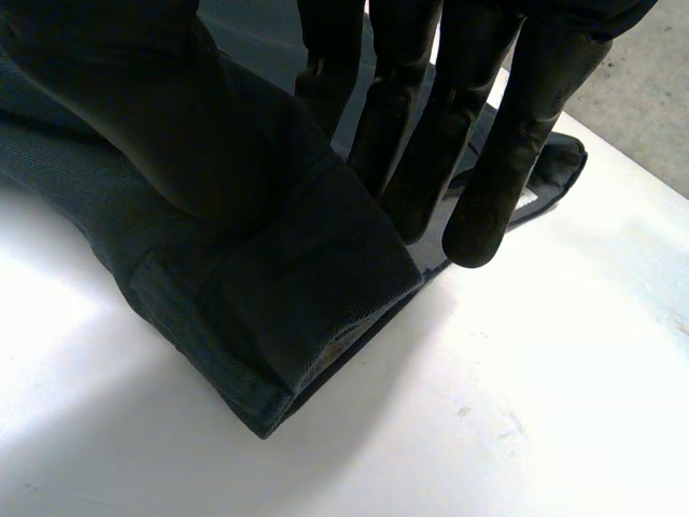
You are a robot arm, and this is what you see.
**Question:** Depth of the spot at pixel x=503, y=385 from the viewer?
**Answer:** approx. 18.5 cm

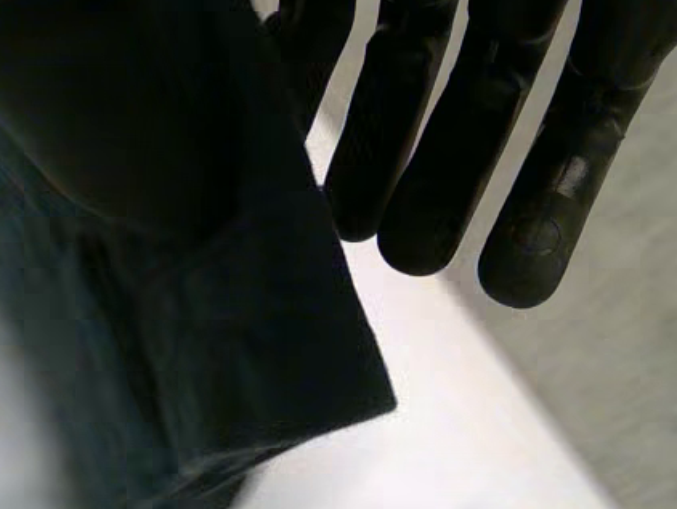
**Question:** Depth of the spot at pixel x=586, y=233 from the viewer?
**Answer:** approx. 62.9 cm

